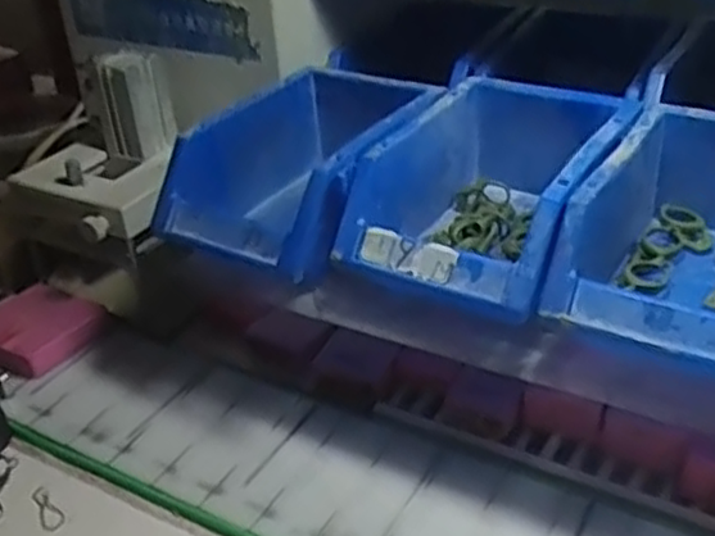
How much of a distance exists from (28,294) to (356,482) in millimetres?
349

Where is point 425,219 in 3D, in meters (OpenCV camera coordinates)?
(0.045, -0.032, 0.561)

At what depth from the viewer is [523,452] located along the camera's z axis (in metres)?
0.543

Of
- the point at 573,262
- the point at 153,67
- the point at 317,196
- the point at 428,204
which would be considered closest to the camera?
the point at 573,262

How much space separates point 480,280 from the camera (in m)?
0.455

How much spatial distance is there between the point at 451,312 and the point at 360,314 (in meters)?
0.058

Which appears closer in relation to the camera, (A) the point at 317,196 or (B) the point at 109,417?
(A) the point at 317,196

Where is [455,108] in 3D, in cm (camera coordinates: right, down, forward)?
(6.4, -10.5, 56.3)

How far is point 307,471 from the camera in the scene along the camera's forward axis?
0.529 meters

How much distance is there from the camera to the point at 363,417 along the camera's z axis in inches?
22.85

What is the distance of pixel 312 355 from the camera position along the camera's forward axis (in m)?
0.617

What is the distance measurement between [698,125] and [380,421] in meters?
0.276

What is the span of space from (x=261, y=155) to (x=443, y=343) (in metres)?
0.217

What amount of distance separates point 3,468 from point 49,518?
0.179 feet

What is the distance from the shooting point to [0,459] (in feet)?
1.809

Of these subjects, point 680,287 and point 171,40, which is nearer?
point 680,287

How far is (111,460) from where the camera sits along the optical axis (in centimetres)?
55.0

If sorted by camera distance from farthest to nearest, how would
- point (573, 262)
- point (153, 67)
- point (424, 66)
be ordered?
point (424, 66) → point (153, 67) → point (573, 262)

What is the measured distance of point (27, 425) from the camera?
578 mm

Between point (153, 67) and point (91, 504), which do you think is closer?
point (91, 504)

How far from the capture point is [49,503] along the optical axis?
0.529 meters

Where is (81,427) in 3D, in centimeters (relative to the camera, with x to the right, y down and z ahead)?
(-18.9, 11.0, 58.2)
